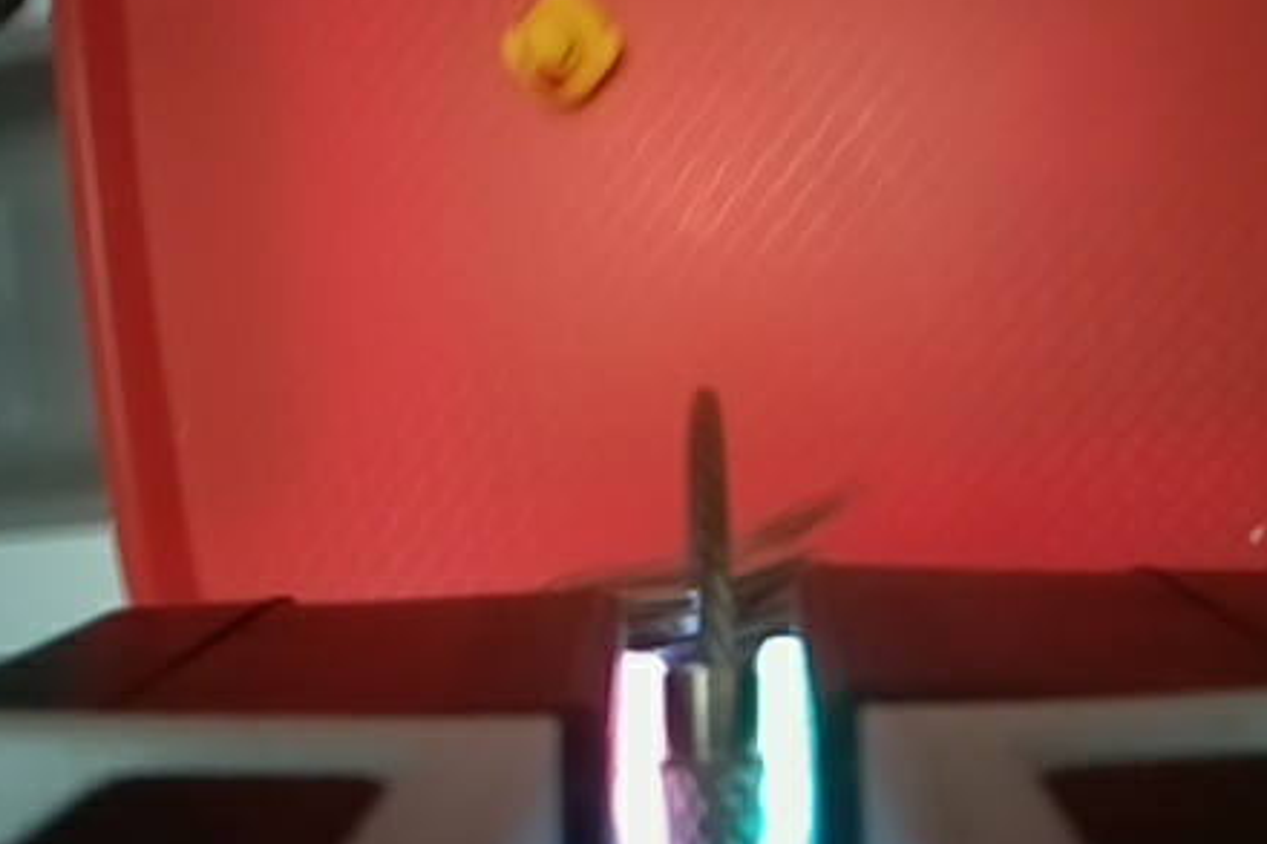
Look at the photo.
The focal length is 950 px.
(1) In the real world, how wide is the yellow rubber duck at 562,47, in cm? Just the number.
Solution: 3.2
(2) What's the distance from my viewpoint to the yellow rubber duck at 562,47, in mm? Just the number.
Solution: 279
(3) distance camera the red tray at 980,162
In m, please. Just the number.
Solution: 0.286
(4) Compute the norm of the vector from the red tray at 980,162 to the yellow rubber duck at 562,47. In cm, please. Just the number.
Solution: 13.0
